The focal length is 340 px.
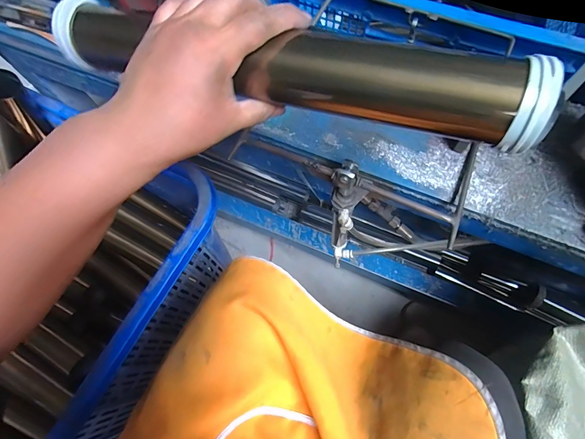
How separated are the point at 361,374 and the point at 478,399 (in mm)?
132

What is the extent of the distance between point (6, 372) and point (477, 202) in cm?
71.2

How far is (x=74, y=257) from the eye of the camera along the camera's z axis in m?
0.259

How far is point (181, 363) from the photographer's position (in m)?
0.377

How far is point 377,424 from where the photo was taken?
13.77 inches

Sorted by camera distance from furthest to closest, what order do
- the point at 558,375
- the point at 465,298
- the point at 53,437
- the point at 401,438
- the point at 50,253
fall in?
the point at 465,298 → the point at 53,437 → the point at 558,375 → the point at 401,438 → the point at 50,253

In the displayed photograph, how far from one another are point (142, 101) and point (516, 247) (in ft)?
1.382

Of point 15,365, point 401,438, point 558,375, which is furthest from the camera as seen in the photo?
point 15,365

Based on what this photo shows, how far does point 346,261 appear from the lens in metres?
0.794

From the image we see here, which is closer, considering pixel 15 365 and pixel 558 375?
pixel 558 375

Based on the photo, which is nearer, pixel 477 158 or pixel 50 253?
pixel 50 253

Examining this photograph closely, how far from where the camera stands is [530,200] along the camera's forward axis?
14.84 inches

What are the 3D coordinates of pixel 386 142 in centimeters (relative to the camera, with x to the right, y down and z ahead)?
(12.0, -9.7, 42.3)

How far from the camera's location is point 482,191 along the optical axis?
386mm

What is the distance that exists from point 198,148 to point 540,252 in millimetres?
398

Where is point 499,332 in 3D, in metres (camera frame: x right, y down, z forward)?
(0.449, 0.245, 0.695)

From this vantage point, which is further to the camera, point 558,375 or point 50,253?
point 558,375

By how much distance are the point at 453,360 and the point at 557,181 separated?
24.5 centimetres

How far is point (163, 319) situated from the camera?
62.6 cm

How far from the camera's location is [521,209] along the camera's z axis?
14.71 inches

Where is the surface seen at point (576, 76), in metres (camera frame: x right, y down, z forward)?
(0.445, -0.224, 0.513)

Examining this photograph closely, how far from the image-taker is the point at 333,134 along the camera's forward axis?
435mm

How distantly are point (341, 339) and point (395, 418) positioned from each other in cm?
11.3
